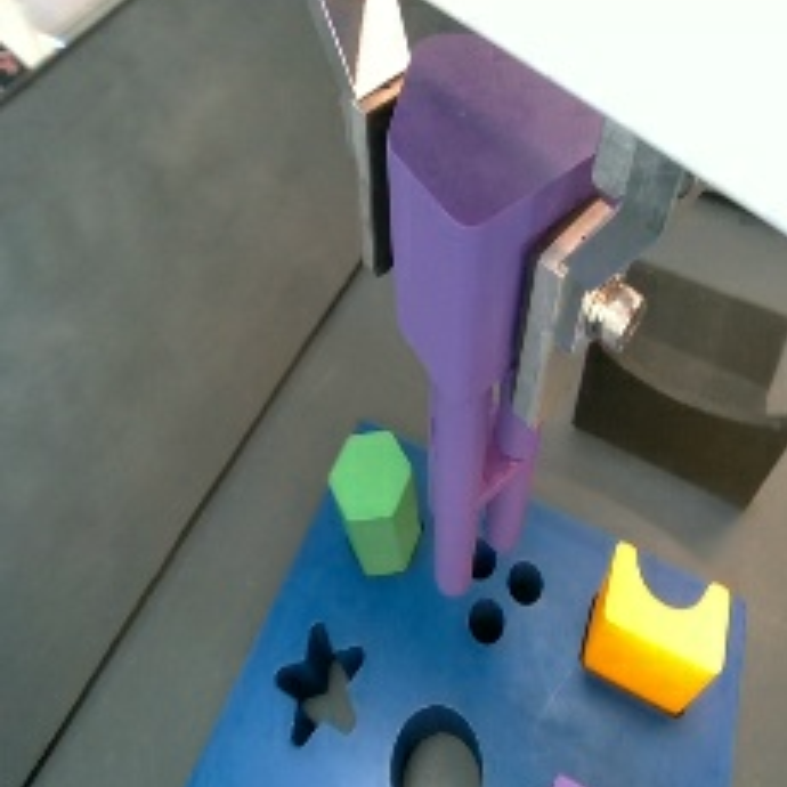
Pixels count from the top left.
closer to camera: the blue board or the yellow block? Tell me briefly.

Looks like the yellow block.

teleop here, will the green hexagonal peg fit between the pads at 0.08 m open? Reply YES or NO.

YES

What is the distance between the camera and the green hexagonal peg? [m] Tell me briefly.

About 0.259 m.

